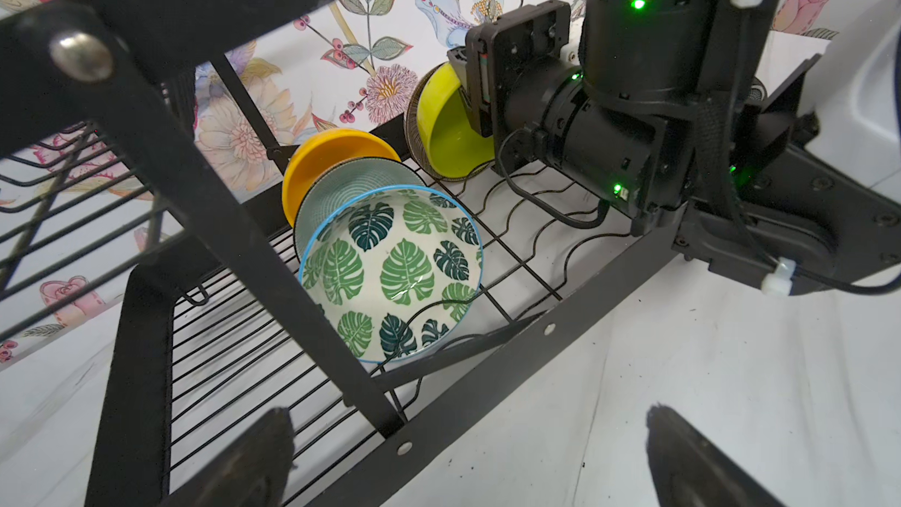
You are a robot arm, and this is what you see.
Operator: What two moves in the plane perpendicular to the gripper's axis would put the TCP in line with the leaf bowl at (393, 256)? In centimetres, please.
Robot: left by 5.7; down by 6.3
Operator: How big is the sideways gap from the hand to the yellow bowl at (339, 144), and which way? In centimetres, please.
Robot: left by 10.7
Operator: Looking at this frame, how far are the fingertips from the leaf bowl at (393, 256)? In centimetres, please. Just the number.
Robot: 20.4
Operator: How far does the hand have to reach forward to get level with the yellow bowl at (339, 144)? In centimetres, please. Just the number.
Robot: 24.6
